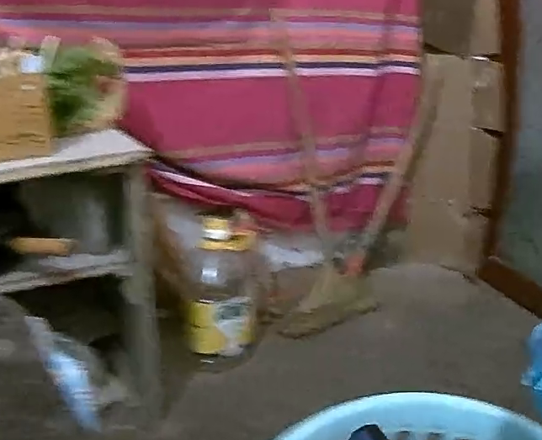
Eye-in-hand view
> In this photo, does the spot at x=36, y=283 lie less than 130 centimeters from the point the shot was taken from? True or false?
true
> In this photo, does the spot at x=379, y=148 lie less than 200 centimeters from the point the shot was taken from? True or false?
true
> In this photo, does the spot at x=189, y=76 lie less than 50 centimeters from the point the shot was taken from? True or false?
false
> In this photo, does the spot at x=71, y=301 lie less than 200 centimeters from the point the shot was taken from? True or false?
true
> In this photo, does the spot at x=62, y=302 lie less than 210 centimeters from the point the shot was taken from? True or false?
true
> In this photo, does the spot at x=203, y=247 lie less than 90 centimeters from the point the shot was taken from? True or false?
false
